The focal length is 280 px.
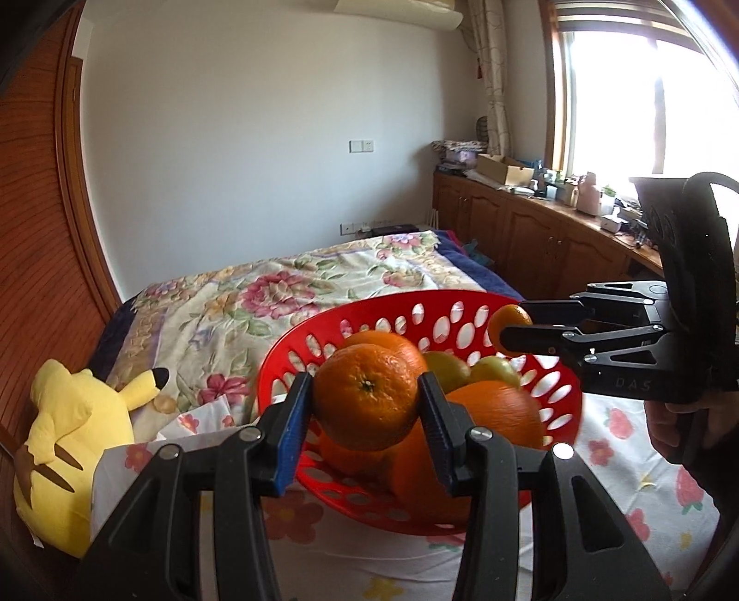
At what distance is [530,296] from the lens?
141.9 cm

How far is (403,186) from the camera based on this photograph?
1.955m

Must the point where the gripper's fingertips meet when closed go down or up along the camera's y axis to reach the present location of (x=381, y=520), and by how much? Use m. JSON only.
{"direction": "down", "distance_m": 0.068}

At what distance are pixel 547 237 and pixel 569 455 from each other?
1486 millimetres

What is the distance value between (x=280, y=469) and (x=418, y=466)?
0.075 meters

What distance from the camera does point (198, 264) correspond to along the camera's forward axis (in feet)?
5.562

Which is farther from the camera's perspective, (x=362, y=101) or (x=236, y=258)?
(x=236, y=258)

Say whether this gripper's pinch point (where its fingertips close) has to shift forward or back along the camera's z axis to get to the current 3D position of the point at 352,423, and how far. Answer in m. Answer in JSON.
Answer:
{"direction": "back", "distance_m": 0.034}

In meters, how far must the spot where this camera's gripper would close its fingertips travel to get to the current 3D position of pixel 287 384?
0.094

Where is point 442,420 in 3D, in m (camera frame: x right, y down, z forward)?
(0.025, 0.038, 0.087)

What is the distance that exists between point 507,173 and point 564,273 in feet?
2.122

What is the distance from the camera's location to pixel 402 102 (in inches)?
62.27

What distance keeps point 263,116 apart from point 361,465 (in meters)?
1.838

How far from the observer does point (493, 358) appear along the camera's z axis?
0.214 m

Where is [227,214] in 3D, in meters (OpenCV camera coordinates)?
(-0.903, -0.594, 1.612)

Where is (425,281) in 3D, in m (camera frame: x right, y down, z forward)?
(0.210, -0.089, 1.004)

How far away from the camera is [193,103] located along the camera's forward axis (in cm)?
112.1

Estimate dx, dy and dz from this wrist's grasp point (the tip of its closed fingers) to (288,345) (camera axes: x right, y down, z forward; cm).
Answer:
(-6.2, -0.4, 8.9)

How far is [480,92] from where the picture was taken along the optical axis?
5.347 ft

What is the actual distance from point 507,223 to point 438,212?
0.715m

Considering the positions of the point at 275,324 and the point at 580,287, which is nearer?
the point at 275,324

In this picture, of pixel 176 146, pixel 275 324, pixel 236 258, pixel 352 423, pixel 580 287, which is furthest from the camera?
pixel 236 258

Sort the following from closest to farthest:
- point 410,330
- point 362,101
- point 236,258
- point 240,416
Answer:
1. point 410,330
2. point 240,416
3. point 362,101
4. point 236,258

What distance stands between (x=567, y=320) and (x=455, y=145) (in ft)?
6.271

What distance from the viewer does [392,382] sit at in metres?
0.105

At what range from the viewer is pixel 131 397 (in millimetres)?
418

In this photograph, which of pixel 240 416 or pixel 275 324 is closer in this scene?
pixel 240 416
